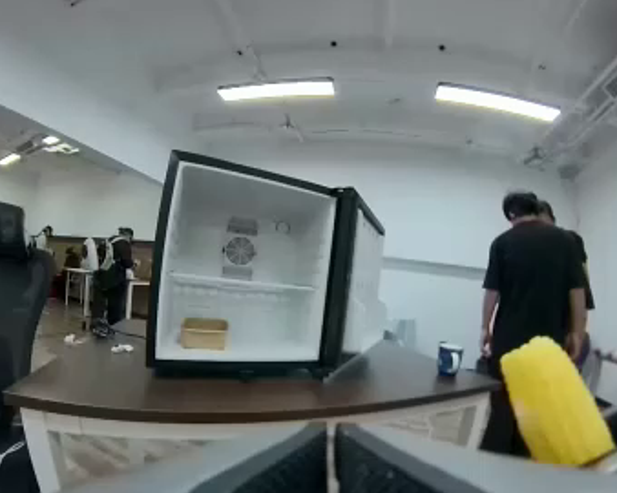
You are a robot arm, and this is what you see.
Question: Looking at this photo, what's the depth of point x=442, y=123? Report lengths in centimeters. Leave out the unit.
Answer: 349.3

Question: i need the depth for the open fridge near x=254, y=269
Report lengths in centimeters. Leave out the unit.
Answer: 83.8

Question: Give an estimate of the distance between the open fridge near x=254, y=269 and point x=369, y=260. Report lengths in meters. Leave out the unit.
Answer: 0.359

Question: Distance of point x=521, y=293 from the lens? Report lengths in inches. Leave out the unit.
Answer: 38.5

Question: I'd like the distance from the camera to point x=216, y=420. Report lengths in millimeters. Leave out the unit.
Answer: 424

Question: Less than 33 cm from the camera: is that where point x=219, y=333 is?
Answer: nope

